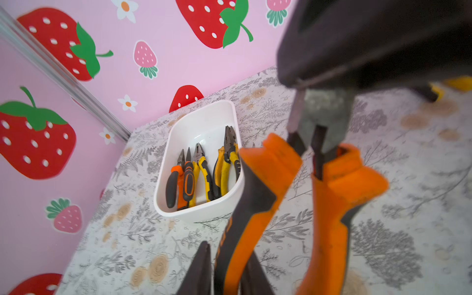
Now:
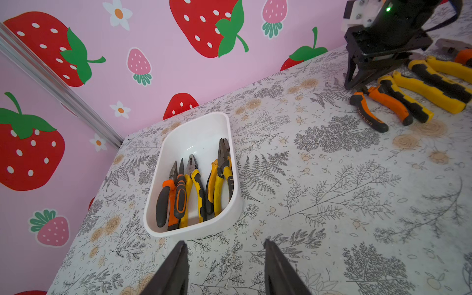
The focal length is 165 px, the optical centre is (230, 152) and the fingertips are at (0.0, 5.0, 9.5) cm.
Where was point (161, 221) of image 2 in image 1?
[171, 202]
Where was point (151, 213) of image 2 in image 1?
[161, 196]
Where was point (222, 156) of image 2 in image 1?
[228, 142]
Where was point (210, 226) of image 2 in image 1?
[217, 204]
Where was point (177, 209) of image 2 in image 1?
[186, 192]
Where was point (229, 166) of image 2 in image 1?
[236, 151]
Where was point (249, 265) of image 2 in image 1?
[256, 244]
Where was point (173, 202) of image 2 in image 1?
[181, 187]
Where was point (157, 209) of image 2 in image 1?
[167, 192]
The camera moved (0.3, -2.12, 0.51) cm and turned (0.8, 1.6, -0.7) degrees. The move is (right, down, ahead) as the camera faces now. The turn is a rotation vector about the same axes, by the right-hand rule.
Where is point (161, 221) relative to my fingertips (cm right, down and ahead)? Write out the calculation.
Match in image 1: (171, 202)
Lens distortion: small, but non-square pixels can throw off triangulation
Estimated depth ≈ 24.7 cm
Right of the camera ≈ -10.2 cm
Down from the camera ≈ 9.6 cm
From the fingertips = (right, down, depth) − fingertips = (-10.2, 9.6, 24.7) − (0.0, 5.0, 9.5) = (-10.2, 4.6, 15.2) cm
If I closed now, would that point be between the fingertips? no
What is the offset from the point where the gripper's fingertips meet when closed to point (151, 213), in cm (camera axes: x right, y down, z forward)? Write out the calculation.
Match in image 1: (161, 196)
Lens distortion: small, but non-square pixels can throw off triangulation
Estimated depth ≈ 27.7 cm
Right of the camera ≈ -13.2 cm
Down from the camera ≈ 9.5 cm
From the fingertips = (right, down, depth) − fingertips = (-13.2, 9.5, 27.7) − (0.0, 5.0, 9.5) = (-13.2, 4.5, 18.2) cm
If I closed now, would that point be between the fingertips? no
